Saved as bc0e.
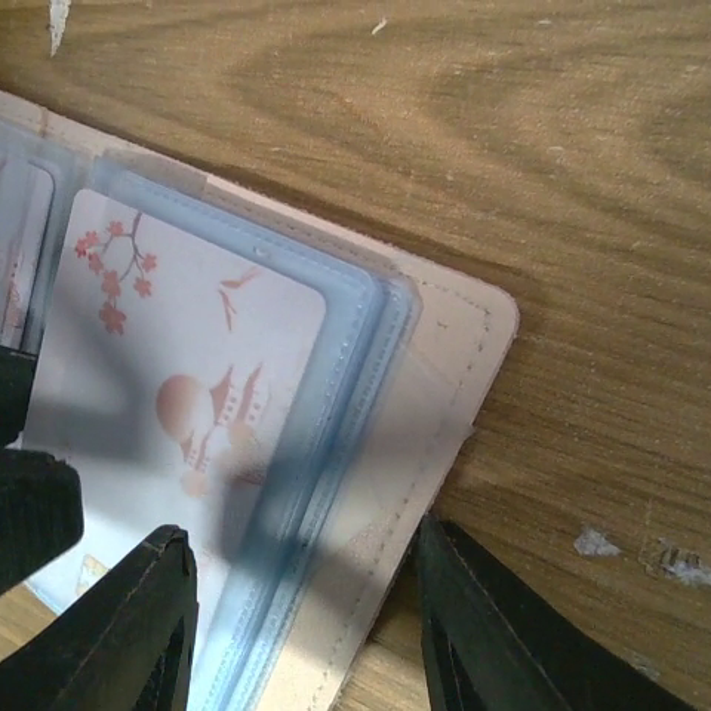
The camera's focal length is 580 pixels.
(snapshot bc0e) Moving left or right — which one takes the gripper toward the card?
left

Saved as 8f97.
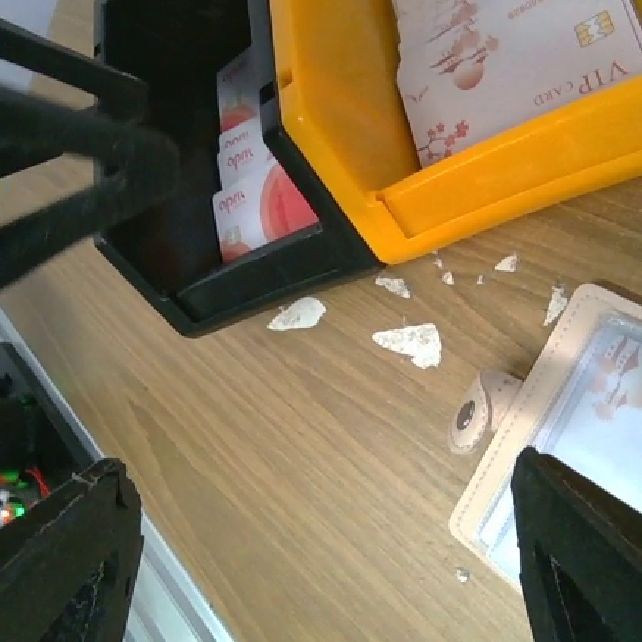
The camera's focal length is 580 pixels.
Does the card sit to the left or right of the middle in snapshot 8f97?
right

